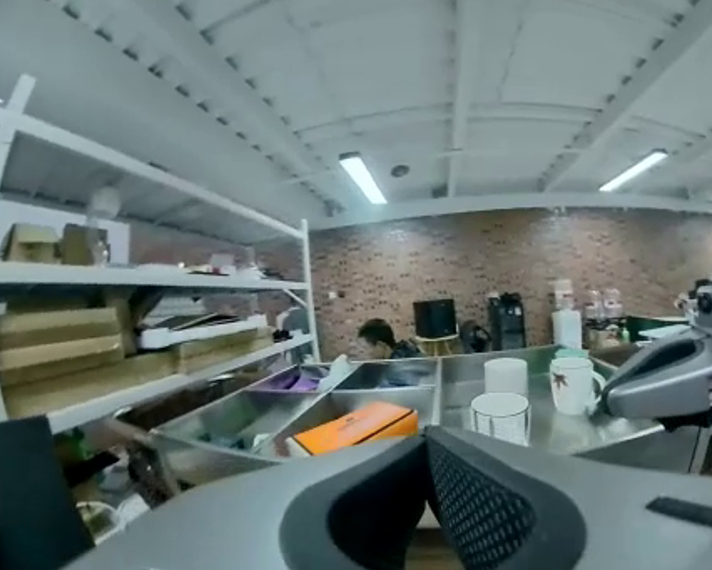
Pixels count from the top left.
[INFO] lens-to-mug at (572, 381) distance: 0.30 m
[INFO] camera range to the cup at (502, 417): 0.22 m
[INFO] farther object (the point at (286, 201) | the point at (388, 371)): The point at (286, 201)
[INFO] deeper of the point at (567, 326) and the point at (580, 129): The point at (567, 326)
